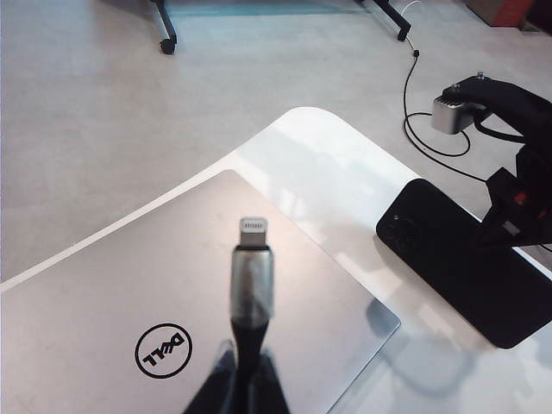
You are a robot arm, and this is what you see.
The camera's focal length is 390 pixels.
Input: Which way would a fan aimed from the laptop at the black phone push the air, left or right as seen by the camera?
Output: right
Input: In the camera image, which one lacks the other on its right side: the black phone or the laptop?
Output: the black phone
